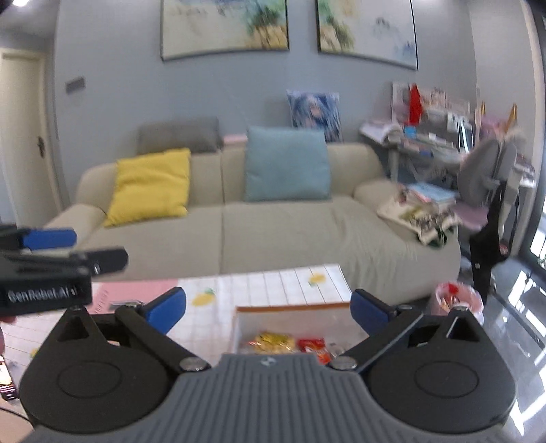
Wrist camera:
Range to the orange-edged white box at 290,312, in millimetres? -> 496mm
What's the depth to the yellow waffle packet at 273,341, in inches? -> 18.6in
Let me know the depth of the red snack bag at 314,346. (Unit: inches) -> 19.9in
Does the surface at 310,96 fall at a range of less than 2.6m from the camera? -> yes
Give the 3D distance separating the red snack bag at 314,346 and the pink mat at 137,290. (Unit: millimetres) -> 555mm
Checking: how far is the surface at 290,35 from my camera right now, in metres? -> 1.255m
